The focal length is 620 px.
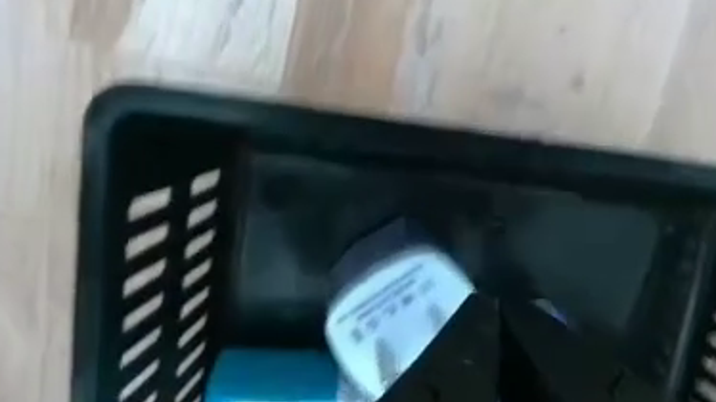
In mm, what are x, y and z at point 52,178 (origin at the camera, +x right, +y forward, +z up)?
(-71, 154, 5)

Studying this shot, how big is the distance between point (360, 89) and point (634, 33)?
69 millimetres

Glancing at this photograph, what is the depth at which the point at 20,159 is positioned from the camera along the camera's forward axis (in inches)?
6.05

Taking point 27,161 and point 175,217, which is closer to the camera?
point 175,217

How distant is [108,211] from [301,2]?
2.74 inches

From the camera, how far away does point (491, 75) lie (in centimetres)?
14.9

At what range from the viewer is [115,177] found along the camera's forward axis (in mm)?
101

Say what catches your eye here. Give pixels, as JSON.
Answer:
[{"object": "black mesh tray", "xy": [121, 238]}]

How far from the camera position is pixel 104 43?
147 mm

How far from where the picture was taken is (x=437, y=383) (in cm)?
7.0

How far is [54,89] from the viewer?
0.150 metres

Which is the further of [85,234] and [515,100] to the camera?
[515,100]

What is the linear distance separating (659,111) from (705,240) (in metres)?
0.038

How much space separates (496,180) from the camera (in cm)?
15.2

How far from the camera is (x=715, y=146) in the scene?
0.153 meters

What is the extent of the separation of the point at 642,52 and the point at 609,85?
0.011m

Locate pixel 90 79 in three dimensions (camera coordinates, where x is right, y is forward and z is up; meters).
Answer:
(-0.060, 0.149, 0.028)

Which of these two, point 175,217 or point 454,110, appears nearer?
point 175,217
